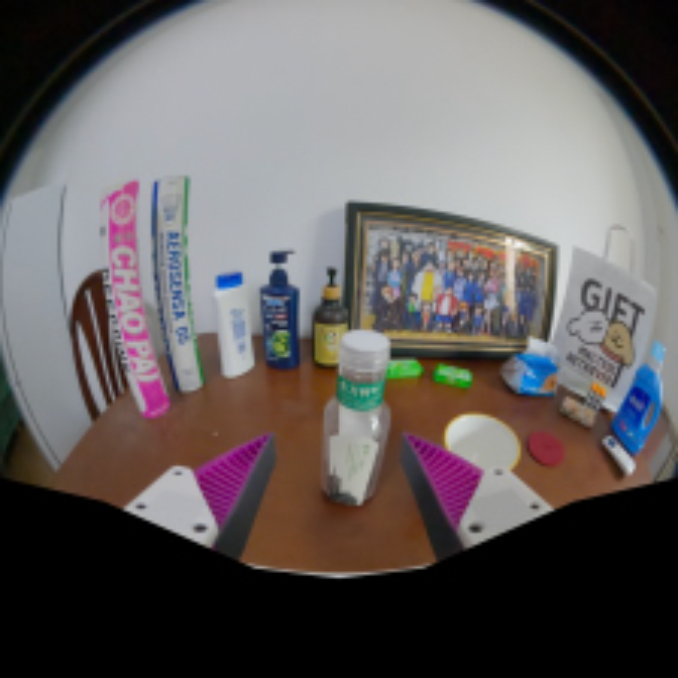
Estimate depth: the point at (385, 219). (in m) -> Approximately 0.533 m
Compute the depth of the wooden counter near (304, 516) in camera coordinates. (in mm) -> Approximately 246 mm
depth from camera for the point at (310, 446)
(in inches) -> Approximately 13.8 in
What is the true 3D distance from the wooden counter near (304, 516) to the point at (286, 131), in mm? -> Approximately 747 mm
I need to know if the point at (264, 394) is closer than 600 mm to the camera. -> Yes
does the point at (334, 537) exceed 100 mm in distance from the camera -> Yes
